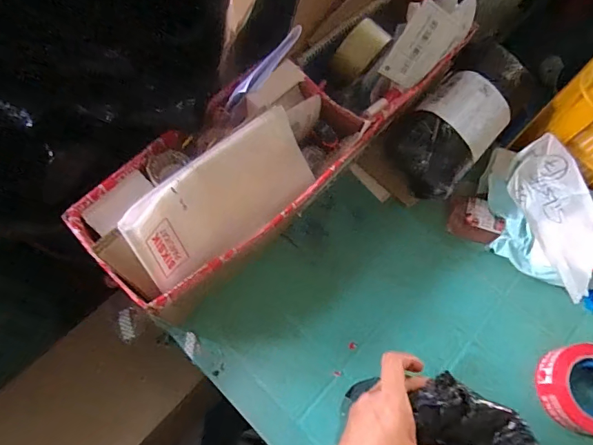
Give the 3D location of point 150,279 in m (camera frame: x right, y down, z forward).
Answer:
(-0.161, 0.063, 0.459)

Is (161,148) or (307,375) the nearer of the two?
(161,148)

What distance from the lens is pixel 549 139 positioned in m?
0.618

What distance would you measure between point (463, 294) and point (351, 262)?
175mm

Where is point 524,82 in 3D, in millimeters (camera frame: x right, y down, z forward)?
(914, -562, 1639)

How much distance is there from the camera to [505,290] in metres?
0.633

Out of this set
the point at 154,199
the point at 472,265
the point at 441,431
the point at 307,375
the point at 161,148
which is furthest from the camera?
the point at 472,265

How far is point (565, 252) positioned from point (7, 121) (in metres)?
0.742

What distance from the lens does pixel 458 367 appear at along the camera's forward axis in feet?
1.919

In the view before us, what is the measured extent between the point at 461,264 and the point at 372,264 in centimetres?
14.0

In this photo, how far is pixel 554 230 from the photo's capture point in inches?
24.43

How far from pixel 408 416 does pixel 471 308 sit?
323mm

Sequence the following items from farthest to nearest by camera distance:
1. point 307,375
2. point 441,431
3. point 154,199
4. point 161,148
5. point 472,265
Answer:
point 472,265 → point 307,375 → point 161,148 → point 154,199 → point 441,431

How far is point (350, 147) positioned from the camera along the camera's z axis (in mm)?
549

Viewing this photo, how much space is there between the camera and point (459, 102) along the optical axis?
596 mm

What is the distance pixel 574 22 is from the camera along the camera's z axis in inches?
58.88

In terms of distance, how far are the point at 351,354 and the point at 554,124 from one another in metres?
0.471

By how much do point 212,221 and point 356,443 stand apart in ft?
0.923

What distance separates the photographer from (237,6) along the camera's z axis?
1.569 feet

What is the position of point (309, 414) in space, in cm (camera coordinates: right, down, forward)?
(1.7, 25.4, 55.6)

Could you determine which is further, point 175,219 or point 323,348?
point 323,348

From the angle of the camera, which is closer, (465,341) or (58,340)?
(465,341)

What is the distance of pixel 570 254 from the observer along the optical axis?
60.7cm
